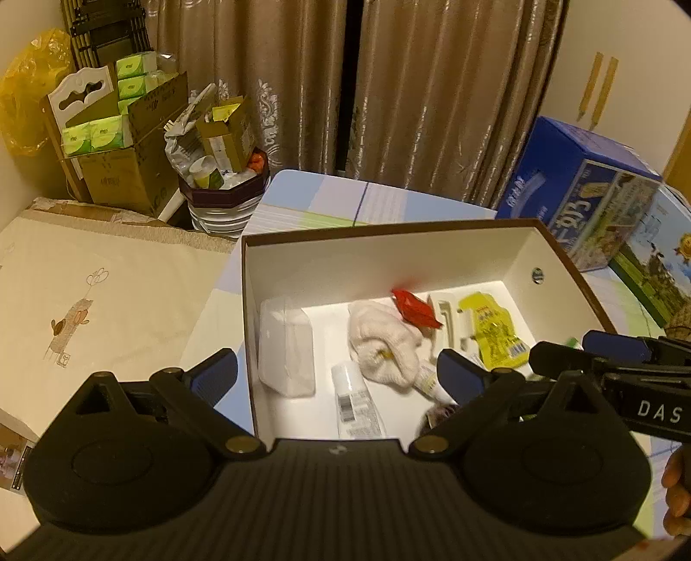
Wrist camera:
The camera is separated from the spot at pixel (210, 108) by 87 cm.
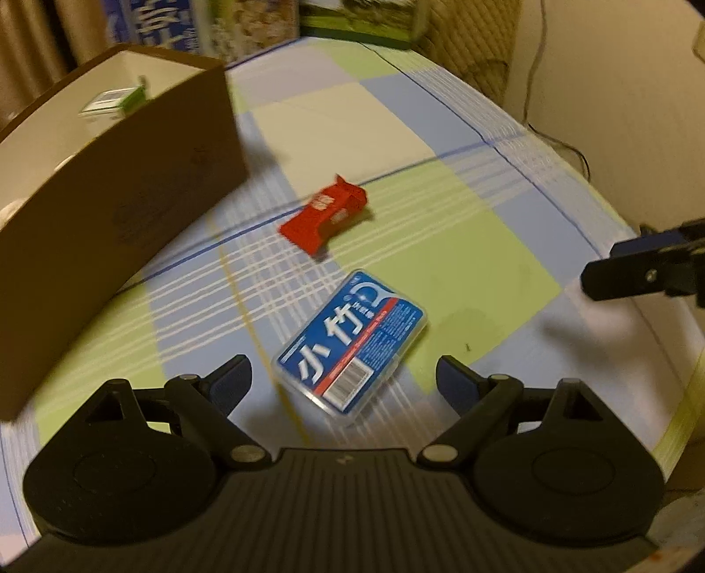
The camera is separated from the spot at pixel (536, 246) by 25 cm.
